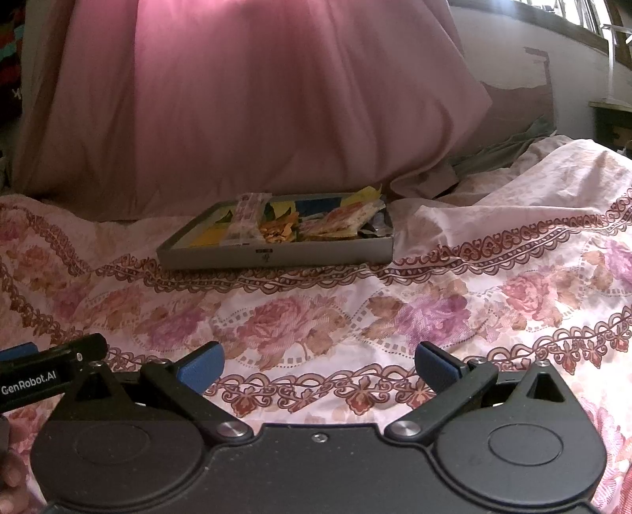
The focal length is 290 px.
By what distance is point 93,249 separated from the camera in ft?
1.63

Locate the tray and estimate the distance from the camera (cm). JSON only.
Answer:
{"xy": [277, 255], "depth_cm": 37.8}

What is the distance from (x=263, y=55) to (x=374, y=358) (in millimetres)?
688

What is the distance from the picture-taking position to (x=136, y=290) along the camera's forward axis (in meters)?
0.39

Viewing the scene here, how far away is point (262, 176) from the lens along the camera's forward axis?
0.68 metres

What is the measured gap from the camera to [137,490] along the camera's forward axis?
0.106ft

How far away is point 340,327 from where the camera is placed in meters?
0.29

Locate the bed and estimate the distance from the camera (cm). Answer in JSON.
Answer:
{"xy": [356, 316], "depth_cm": 30.1}

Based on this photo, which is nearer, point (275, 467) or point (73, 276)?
point (275, 467)

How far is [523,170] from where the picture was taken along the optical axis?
0.49 meters

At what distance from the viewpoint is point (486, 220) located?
13.60 inches

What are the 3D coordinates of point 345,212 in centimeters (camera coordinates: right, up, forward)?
(3.4, 8.1, 39.6)

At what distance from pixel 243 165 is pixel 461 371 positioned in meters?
0.71

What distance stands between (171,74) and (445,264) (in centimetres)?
74.2

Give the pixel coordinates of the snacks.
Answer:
[300, 225]

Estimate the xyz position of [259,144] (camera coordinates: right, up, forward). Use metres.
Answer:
(-0.151, 0.310, 0.663)

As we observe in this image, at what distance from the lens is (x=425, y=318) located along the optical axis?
0.900 feet

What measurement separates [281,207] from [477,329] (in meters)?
0.46

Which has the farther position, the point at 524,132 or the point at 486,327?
the point at 524,132
